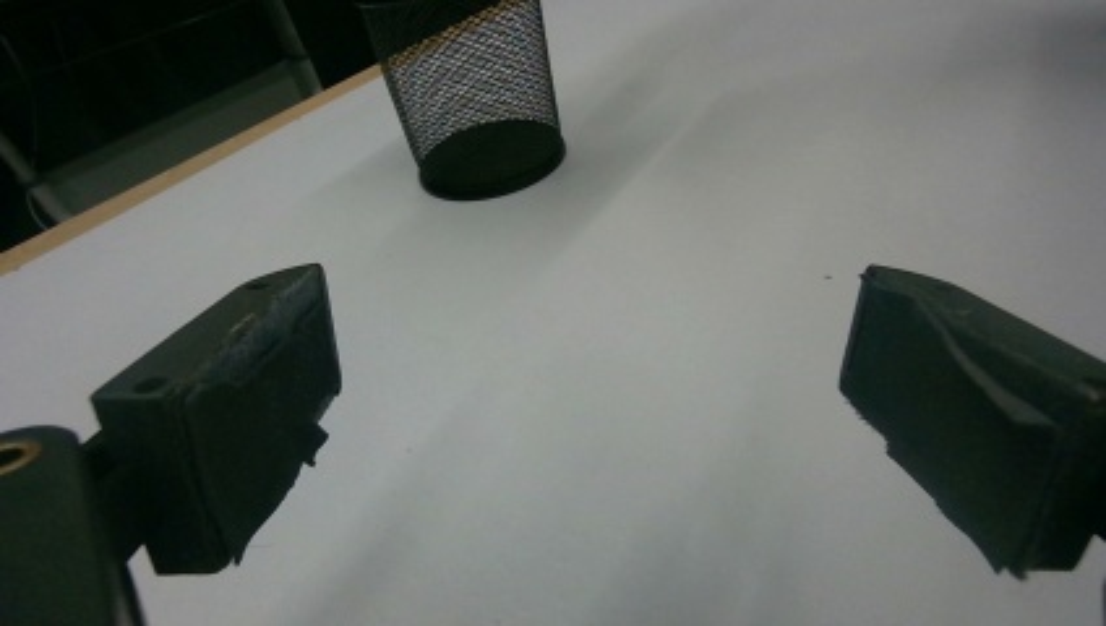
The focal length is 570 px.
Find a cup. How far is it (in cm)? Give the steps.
Position in the image: (470, 89)
Endpoints: (394, 105), (551, 78)
Size in pixels = sqrt((551 - 394)**2 + (105 - 78)**2) = 159 px
Actual size ~ 7.8 cm
Depth = focal length * actual size / size in pixels = 570 * 7.8 / 159 = 28.0 cm
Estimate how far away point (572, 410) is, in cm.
18.0
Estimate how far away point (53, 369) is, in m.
0.242
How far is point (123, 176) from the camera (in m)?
1.450
